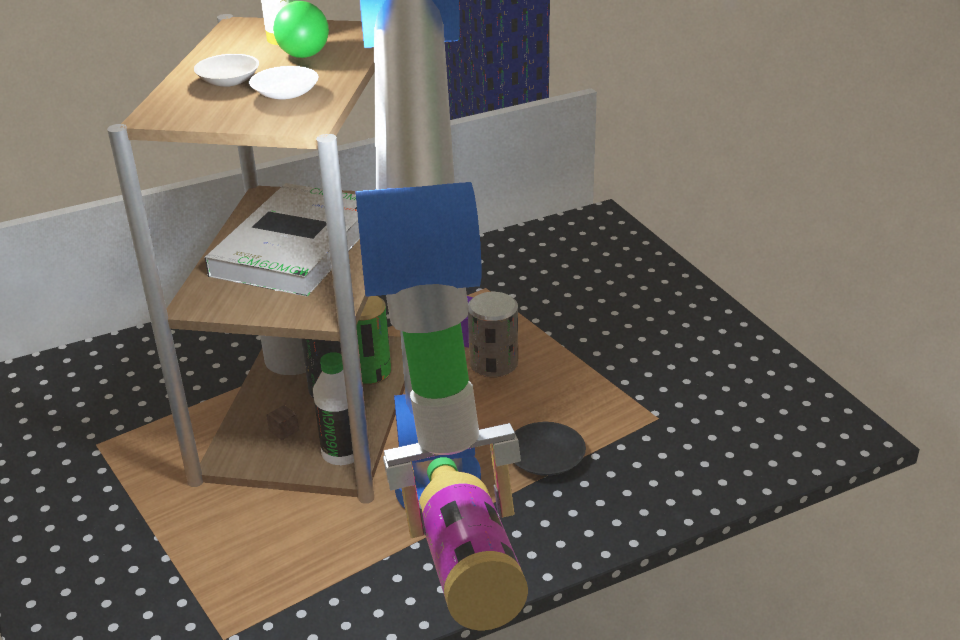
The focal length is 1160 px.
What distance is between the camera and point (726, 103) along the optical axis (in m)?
3.951

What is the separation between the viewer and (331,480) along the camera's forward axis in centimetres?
153.1

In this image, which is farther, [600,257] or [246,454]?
[600,257]

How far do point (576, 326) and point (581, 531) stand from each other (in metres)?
0.453

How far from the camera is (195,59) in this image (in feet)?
4.658

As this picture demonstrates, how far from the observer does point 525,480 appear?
1.541 metres

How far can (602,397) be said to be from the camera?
1682mm

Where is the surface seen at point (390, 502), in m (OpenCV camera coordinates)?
(-0.117, 0.239, 1.513)

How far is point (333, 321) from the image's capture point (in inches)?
54.73

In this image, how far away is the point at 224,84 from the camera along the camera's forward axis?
1.333 m

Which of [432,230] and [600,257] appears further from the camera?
[600,257]

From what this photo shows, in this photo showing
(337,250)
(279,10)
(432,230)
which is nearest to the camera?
(432,230)

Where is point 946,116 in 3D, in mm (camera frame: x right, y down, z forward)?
(1540, -672, 3821)

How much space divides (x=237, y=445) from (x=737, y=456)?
0.684 meters

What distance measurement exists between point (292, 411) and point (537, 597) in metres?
0.449

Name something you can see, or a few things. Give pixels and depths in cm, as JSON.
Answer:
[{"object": "bowl", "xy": [284, 82], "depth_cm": 134.3}]

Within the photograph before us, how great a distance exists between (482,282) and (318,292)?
54.4 centimetres

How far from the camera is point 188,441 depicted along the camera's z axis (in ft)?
4.933
